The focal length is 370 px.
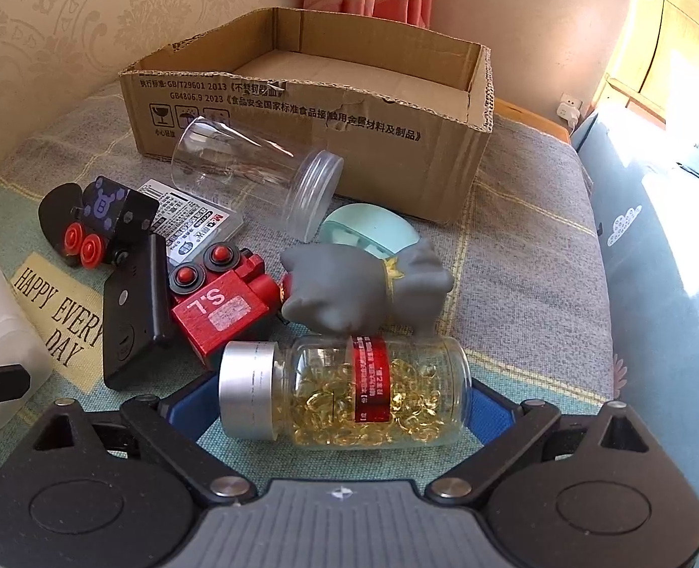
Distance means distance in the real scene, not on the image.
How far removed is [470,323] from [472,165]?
0.087 m

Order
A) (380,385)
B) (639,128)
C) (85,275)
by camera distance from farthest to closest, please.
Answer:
(639,128)
(85,275)
(380,385)

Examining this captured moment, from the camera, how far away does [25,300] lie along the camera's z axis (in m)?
0.171

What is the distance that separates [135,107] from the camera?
21.7 cm

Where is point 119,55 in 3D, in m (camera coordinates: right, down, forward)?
(-0.298, -0.302, 0.355)

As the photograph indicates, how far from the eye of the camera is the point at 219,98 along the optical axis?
0.201 metres

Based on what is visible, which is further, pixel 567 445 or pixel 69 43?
pixel 69 43

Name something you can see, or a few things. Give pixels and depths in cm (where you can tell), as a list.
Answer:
- red toy train (223, 308): 15.5 cm
- cardboard box (304, 112): 19.7 cm
- clear jar (254, 167)

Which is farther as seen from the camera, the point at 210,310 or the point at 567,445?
the point at 210,310

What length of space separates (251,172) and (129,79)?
131mm

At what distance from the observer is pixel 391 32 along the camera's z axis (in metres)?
0.344

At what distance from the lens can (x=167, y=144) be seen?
240 mm

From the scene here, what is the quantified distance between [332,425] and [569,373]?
15.1 cm

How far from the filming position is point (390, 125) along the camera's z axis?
0.623ft

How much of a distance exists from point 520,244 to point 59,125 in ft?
1.450

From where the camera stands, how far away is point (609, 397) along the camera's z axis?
0.179 metres

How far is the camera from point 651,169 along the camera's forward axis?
64.9cm

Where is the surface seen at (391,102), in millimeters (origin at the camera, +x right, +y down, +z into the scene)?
(22, -94, 179)
